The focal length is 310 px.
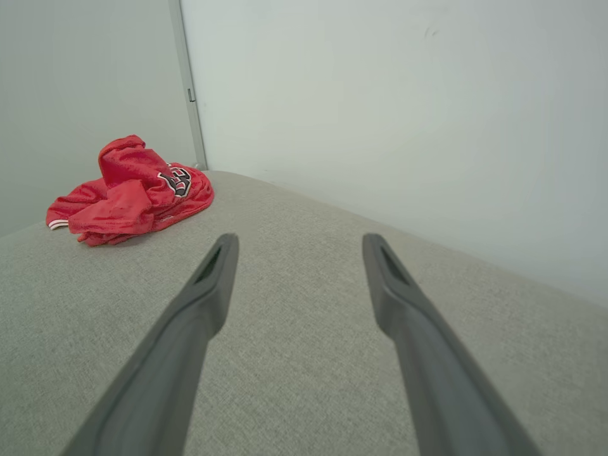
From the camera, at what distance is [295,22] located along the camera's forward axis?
2.002ft

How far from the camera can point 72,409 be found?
21.7 centimetres

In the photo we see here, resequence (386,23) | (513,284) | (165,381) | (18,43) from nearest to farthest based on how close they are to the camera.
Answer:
(165,381)
(513,284)
(386,23)
(18,43)

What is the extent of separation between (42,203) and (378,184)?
2.539 feet

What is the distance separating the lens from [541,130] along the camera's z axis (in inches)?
16.97

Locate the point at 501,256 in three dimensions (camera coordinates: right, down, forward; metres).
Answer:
(0.335, 0.047, 0.526)

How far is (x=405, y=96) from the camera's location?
53.2 cm

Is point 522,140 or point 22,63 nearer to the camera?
point 522,140

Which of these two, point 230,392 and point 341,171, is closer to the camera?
point 230,392

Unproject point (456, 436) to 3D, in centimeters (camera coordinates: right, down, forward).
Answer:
(2.7, 3.7, 5.5)

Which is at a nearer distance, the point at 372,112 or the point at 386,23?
the point at 386,23

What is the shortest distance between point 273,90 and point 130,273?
0.540m

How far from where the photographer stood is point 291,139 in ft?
2.405

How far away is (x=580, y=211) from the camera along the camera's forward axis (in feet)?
1.430

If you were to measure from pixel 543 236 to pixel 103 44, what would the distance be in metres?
0.968

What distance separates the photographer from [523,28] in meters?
0.405

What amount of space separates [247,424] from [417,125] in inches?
20.17

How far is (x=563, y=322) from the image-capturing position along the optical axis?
0.295 meters

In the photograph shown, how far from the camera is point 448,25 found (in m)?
0.456

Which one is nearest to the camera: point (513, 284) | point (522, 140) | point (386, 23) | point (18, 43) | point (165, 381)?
point (165, 381)

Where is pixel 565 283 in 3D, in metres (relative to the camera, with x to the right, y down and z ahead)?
(0.410, 0.087, 0.481)

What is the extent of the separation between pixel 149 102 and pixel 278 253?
693 mm

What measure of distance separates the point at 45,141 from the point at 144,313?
25.06 inches
